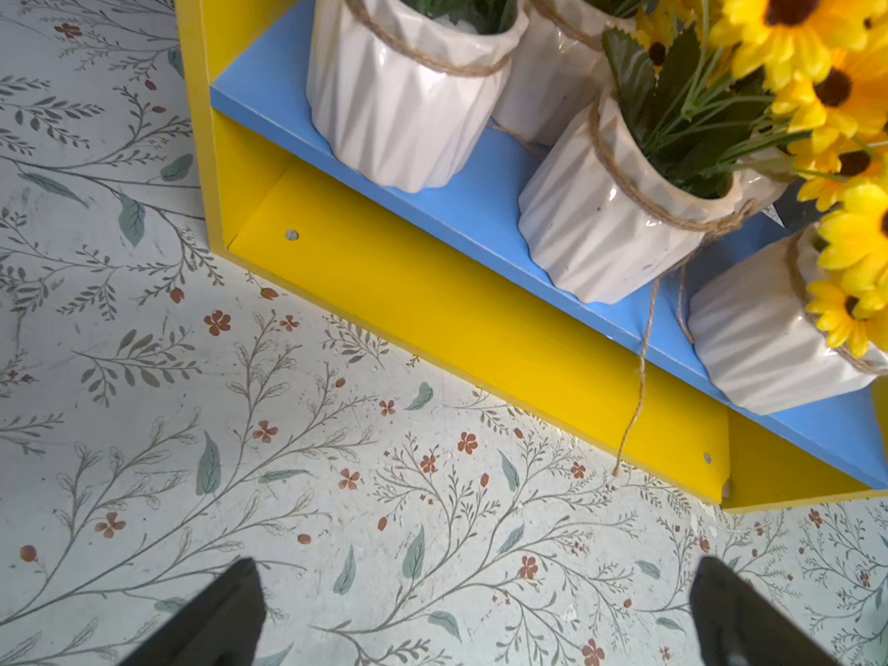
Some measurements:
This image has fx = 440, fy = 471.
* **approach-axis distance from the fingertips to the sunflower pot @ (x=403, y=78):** 5 inches
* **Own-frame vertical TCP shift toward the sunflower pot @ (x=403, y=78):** up
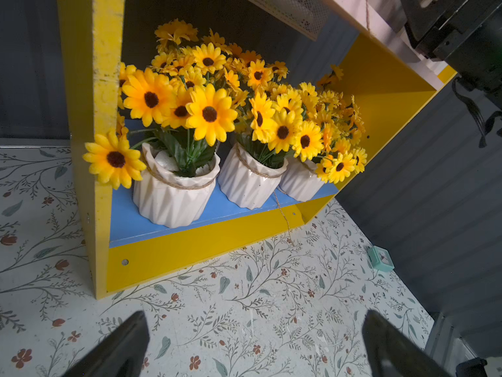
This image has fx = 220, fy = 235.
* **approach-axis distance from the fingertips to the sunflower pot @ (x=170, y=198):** 6 inches
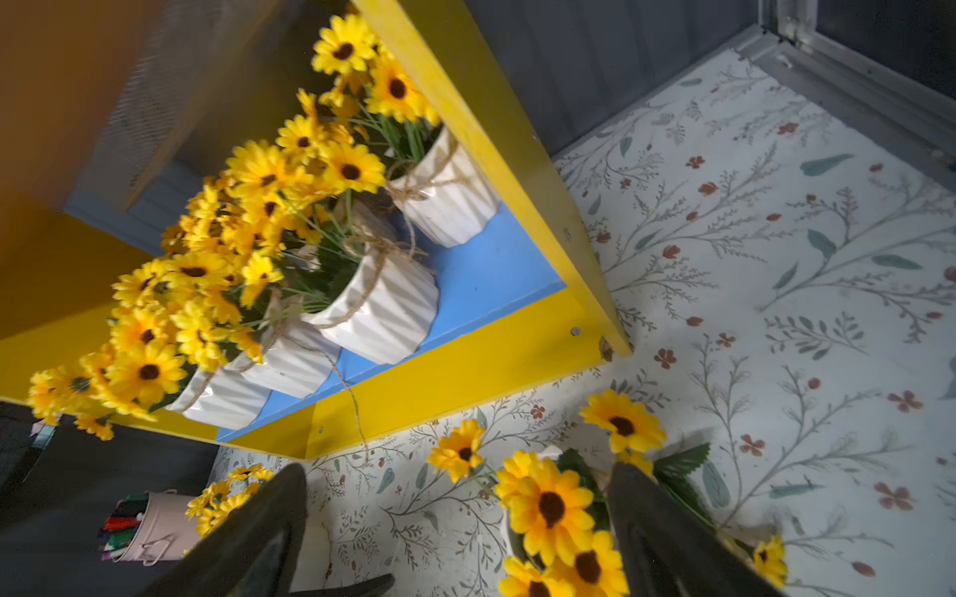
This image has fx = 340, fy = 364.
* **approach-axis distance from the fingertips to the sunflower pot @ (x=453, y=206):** 9 inches
